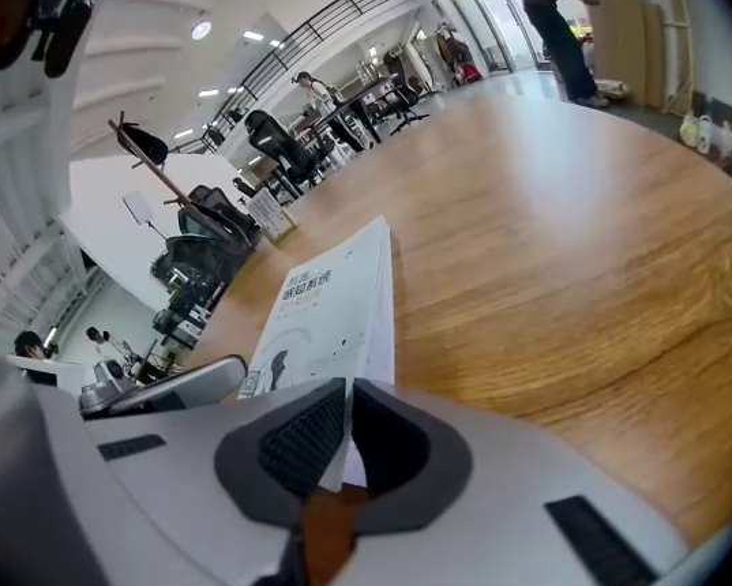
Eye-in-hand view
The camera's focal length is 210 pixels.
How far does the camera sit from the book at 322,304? ~22.2 cm
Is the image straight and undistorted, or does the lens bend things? The wide-angle lens visibly bends the scene, and the room looks tilted.
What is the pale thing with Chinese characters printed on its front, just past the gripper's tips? It is a book with a light-coloured cover.
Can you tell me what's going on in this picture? A gripper is closed around or right by a pale book on a wooden table, in a bright open office with chairs, desks and a few people in the background.
